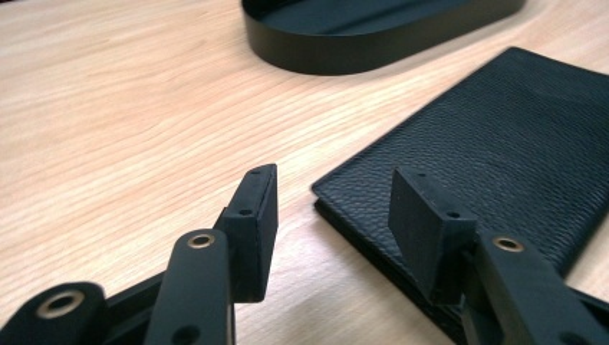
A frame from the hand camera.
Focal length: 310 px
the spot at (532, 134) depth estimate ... 17.4 cm
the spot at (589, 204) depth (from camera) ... 14.3 cm
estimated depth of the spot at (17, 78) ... 25.1 cm
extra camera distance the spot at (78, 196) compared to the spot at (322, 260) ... 3.0 cm
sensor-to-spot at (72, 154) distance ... 19.0 cm
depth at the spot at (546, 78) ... 20.8 cm
